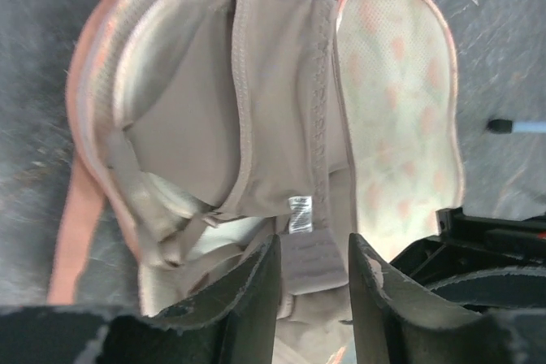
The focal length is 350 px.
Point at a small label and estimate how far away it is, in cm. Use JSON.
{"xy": [301, 202], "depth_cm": 23.3}
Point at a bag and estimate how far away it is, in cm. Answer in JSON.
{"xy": [262, 113], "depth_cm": 19.0}
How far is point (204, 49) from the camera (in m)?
0.179
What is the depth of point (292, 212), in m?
0.234
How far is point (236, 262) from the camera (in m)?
0.239
